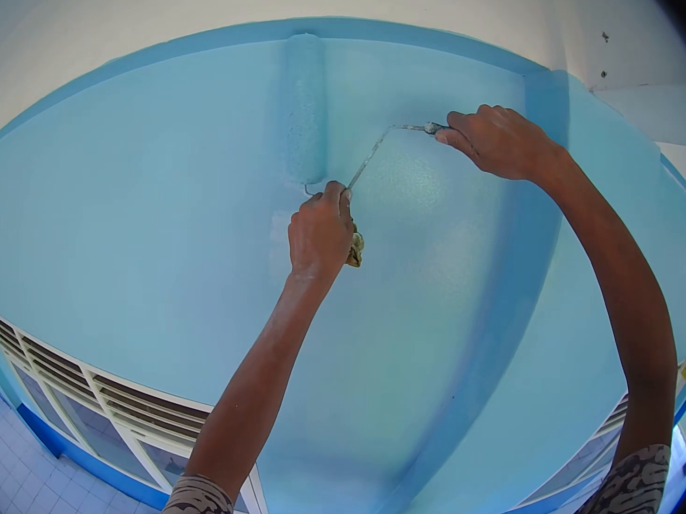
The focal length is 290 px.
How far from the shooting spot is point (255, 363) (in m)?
0.285

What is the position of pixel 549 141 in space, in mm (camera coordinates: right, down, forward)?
(212, -115, 216)

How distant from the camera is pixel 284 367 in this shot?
0.976 feet

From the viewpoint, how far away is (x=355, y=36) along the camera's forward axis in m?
0.336

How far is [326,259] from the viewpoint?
0.330 metres

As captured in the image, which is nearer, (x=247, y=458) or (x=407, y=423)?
(x=247, y=458)

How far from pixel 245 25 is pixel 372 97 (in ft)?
0.737

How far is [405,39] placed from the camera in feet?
1.106

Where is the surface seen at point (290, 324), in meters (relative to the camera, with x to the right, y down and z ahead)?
(-0.056, 0.073, 0.299)

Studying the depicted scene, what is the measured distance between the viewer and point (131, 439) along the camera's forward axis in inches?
32.80

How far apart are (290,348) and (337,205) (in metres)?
0.180

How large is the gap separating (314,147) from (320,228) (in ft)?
0.438

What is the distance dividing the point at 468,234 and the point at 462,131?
227mm

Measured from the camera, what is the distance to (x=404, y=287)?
0.531m

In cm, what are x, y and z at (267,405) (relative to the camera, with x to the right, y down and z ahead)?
(-7.9, 16.4, 27.8)

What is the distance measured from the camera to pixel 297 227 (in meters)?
0.351

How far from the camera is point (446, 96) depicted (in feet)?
1.343

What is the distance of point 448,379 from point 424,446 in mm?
294

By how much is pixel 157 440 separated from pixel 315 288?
1.123 meters
